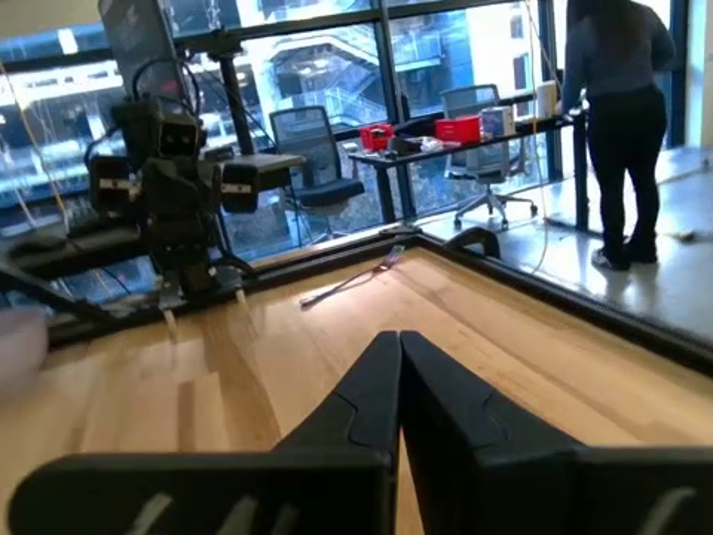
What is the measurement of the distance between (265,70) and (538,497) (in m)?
3.935

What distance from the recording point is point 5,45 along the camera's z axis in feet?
9.672

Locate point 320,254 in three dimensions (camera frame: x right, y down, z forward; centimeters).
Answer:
(-6.4, -2.2, 85.0)

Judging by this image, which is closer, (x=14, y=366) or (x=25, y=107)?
(x=14, y=366)

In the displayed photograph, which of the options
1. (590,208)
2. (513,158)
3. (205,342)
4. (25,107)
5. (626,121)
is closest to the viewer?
(205,342)

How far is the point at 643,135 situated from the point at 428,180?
72.58 inches

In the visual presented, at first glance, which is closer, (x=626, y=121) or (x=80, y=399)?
(x=80, y=399)

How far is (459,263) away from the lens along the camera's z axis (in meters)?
0.723

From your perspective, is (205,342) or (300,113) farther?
(300,113)

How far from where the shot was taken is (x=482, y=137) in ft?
8.991

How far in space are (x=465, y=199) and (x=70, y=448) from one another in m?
4.014

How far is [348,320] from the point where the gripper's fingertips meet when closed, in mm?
499

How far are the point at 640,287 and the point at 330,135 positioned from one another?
2353 mm

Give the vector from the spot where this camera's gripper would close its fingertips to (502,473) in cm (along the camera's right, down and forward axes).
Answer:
(0.5, 0.3, -5.8)

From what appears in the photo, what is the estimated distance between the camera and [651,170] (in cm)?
258.5

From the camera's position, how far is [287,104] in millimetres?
3715

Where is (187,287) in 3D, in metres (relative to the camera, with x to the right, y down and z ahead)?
(-0.258, 0.031, 0.737)

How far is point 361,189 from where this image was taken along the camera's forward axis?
3640 millimetres

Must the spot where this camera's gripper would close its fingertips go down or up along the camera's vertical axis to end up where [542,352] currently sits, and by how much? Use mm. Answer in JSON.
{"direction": "down", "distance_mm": 63}

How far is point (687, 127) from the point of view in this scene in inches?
171.93

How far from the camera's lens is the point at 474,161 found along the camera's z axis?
12.551 ft

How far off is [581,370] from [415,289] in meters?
0.279

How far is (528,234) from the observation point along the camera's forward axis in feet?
12.043

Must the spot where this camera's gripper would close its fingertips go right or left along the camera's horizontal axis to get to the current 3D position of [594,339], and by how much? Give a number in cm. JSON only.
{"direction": "right", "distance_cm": 22.0}

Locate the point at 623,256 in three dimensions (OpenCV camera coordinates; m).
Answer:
(1.559, -0.065, 2.808)

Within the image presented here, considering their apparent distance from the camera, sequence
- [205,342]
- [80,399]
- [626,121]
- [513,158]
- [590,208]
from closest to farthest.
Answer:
1. [80,399]
2. [205,342]
3. [626,121]
4. [590,208]
5. [513,158]

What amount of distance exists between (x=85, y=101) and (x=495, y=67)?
10.573 ft
